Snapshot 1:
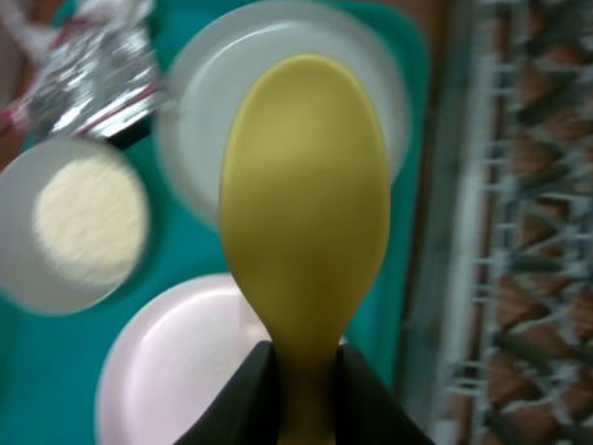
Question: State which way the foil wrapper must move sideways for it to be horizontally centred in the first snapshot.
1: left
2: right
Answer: 2

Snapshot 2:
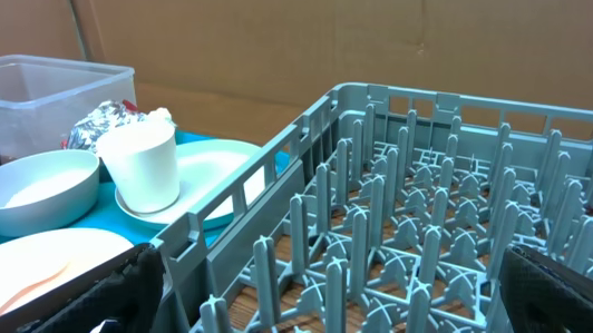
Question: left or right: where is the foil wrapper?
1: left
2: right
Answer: 1

